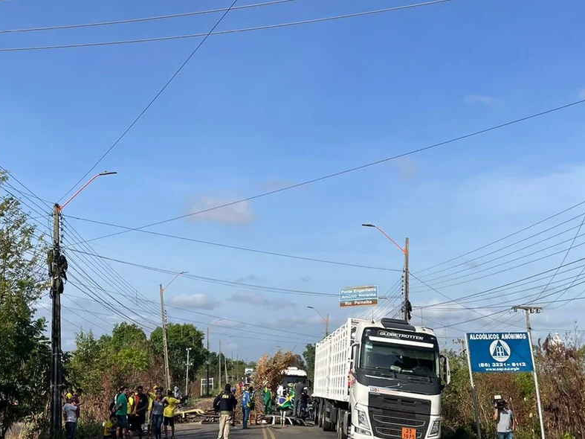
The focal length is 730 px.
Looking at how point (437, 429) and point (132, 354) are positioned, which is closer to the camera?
point (437, 429)

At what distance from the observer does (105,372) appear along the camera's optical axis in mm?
34866

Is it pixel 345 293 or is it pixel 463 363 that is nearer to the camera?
pixel 463 363

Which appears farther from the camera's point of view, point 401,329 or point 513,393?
point 513,393

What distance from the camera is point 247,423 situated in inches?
1142

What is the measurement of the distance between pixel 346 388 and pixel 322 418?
276 inches

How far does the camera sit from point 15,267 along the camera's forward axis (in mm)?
21047

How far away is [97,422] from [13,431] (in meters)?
3.65

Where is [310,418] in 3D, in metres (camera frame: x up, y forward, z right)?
(-9.38, 34.55, 0.82)

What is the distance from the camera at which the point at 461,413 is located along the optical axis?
25.8m

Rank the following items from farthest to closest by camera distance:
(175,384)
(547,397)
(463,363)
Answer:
(175,384) > (463,363) > (547,397)

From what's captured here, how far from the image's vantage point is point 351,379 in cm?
2014

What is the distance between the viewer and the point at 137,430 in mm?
20823

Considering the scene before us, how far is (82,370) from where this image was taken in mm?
29983

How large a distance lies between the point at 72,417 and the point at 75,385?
12.9ft

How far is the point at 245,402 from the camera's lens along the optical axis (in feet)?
94.0

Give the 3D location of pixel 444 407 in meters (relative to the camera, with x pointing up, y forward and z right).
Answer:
(-6.61, 26.15, 5.31)

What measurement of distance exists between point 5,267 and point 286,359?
20751mm

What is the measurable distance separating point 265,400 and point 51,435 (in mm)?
15368

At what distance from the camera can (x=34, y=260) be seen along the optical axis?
21565 millimetres

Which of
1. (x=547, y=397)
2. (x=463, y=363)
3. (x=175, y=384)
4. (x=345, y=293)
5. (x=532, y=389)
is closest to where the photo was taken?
(x=547, y=397)

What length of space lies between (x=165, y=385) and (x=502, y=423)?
31866 mm

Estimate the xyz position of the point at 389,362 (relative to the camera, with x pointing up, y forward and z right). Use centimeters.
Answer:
(-381, 1965, 255)
